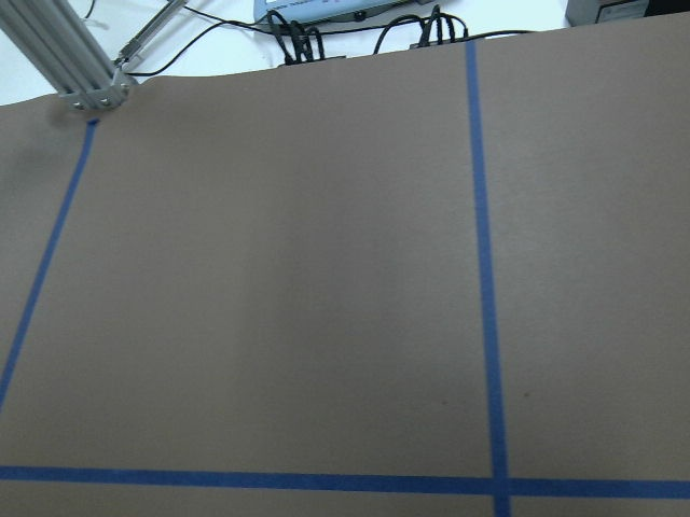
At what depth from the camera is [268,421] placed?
360 millimetres

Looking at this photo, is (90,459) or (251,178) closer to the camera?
(90,459)

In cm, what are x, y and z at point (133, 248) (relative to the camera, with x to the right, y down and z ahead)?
(-19.4, -0.8, 45.6)

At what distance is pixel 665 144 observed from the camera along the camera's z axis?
397 millimetres

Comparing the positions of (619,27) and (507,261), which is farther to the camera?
(619,27)

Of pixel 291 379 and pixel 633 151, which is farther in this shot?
pixel 633 151

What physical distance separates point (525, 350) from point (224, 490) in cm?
23.1

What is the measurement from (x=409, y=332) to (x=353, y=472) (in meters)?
0.105

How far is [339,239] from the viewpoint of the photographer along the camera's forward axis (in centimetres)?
41.8

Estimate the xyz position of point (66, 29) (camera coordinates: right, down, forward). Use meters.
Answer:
(-0.263, -0.215, 0.467)

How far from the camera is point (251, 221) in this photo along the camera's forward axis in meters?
0.444

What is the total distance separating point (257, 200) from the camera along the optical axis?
1.488ft

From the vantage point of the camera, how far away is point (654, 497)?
0.295 metres

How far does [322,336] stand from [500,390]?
13.4 cm

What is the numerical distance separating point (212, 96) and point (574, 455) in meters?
0.462

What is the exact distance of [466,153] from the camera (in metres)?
0.432

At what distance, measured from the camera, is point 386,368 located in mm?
361

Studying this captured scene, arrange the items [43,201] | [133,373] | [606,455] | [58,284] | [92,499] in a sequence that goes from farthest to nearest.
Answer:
[43,201] → [58,284] → [133,373] → [92,499] → [606,455]

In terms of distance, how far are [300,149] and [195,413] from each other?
0.250 meters

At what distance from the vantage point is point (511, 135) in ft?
1.413

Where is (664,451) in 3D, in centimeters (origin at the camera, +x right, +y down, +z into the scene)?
(19.6, 12.0, 30.4)

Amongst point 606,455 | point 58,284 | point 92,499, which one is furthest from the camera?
point 58,284

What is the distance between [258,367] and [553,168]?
28.6cm
